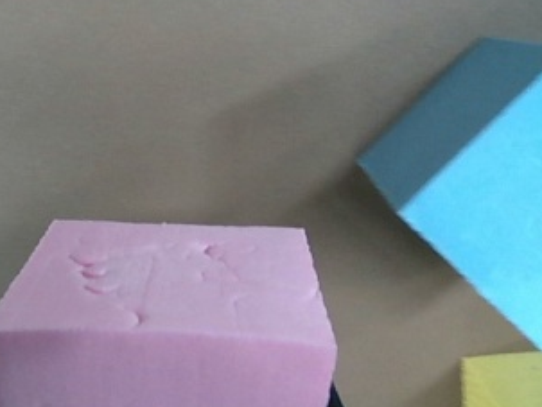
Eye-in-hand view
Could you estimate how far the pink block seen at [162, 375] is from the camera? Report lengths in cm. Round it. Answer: 13 cm
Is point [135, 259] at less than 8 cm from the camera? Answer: nope
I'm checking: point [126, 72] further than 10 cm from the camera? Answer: yep
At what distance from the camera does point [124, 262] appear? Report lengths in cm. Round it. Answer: 15 cm
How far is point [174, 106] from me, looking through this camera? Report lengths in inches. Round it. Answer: 9 in
